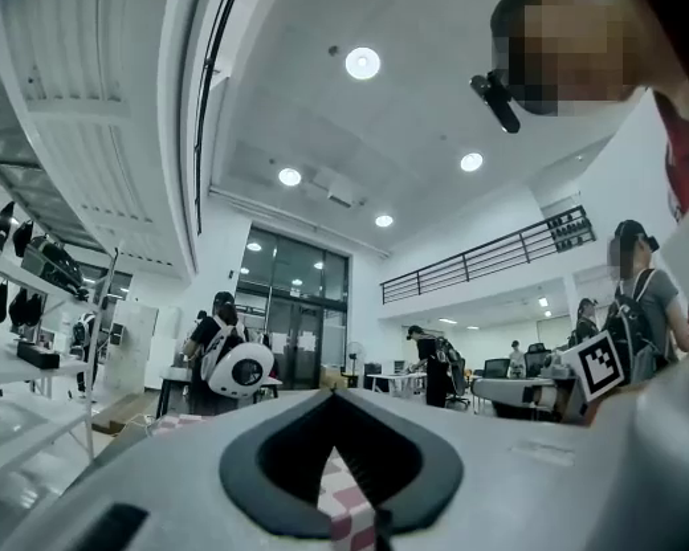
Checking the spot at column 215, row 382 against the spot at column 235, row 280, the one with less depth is the spot at column 215, row 382.
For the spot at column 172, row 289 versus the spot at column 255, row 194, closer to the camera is the spot at column 172, row 289.
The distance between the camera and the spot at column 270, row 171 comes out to 4.76 meters.
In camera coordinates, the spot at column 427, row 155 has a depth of 4.31 meters.
